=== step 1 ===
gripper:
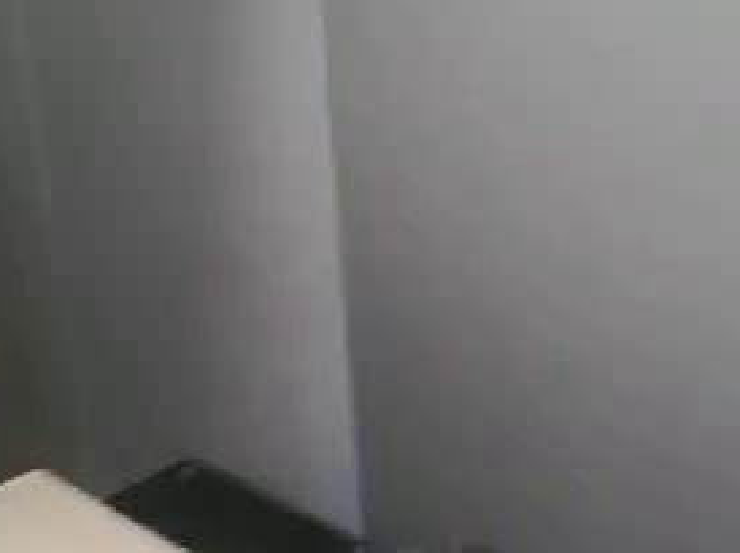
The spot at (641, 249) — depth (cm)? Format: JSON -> {"answer_cm": 62.8}
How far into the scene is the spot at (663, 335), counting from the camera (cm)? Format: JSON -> {"answer_cm": 63.7}
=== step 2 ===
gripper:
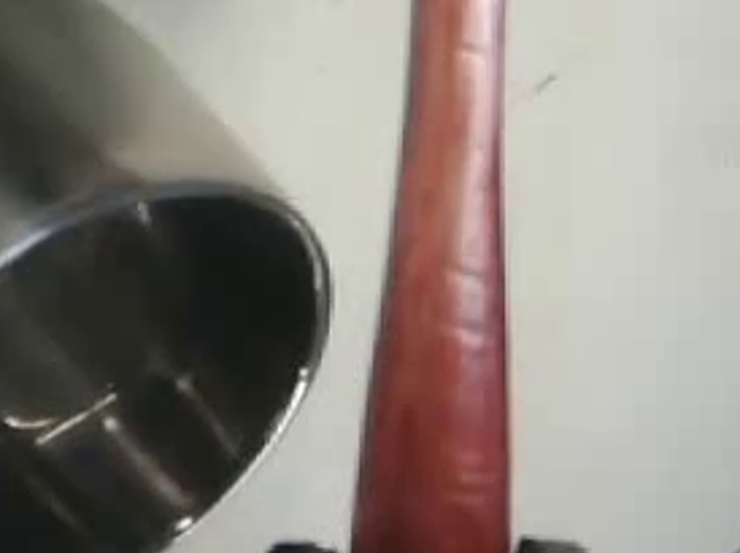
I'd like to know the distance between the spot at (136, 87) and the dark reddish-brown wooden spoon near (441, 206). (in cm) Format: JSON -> {"answer_cm": 6.9}
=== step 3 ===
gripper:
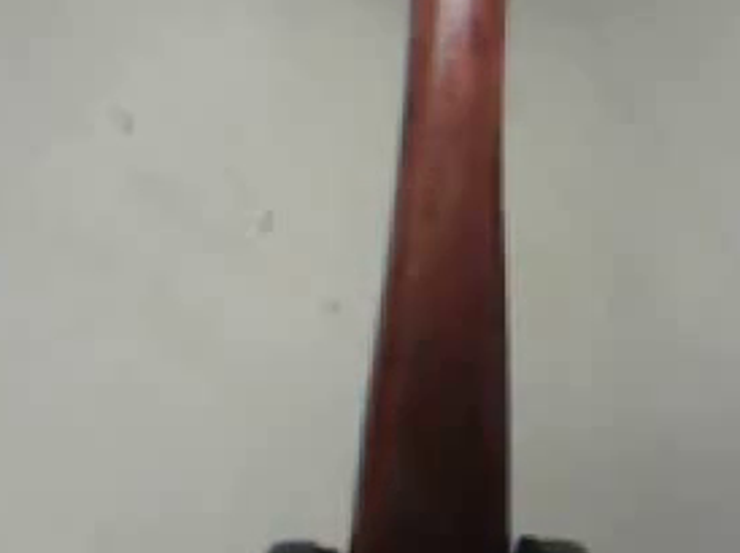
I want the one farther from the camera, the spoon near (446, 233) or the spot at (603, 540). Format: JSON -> {"answer": "spot at (603, 540)"}
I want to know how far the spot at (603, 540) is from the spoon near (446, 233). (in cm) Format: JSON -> {"answer_cm": 21.5}
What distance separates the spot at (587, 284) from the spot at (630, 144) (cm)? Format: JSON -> {"answer_cm": 3.1}
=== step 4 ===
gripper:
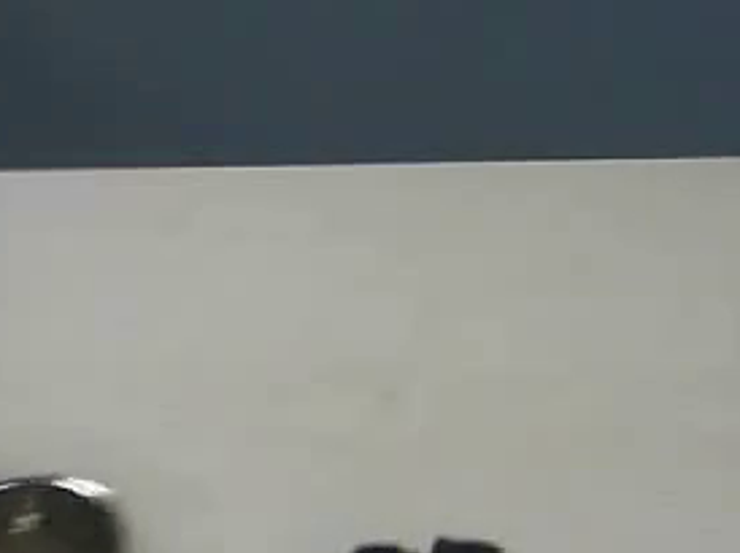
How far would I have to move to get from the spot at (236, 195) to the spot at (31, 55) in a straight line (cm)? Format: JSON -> {"answer_cm": 32.9}
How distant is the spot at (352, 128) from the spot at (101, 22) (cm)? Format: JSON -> {"answer_cm": 17.6}
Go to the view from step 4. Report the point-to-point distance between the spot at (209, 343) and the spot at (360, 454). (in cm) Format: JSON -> {"answer_cm": 9.5}
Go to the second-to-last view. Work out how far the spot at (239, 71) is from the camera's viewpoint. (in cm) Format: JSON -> {"answer_cm": 22.2}
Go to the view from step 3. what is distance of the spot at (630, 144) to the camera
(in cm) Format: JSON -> {"answer_cm": 26.1}
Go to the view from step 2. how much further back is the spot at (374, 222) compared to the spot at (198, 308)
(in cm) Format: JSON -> {"answer_cm": 11.5}
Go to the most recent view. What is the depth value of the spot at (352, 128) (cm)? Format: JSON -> {"answer_cm": 90.3}
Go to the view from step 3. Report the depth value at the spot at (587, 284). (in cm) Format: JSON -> {"answer_cm": 27.2}
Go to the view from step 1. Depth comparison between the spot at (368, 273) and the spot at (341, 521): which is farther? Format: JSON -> {"answer": "spot at (341, 521)"}
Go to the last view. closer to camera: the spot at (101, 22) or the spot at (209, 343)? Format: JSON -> {"answer": "spot at (209, 343)"}
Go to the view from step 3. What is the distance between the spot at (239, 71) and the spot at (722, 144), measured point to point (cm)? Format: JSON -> {"answer_cm": 10.6}
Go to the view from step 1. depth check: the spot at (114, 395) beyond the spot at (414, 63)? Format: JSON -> {"answer": true}
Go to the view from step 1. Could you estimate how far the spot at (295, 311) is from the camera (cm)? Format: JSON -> {"answer_cm": 88.0}
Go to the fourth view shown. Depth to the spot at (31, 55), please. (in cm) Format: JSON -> {"answer_cm": 89.4}
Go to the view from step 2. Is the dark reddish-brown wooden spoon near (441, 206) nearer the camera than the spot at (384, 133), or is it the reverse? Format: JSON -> {"answer": "dark reddish-brown wooden spoon near (441, 206)"}
